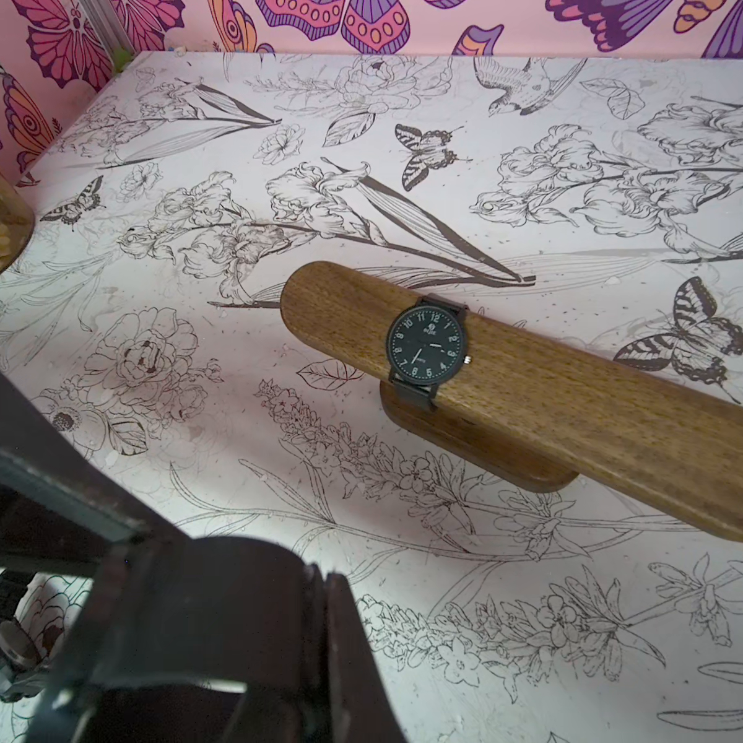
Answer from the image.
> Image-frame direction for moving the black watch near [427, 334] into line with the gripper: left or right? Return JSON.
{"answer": "left"}
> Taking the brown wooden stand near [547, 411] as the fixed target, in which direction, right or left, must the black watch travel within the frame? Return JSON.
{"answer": "right"}
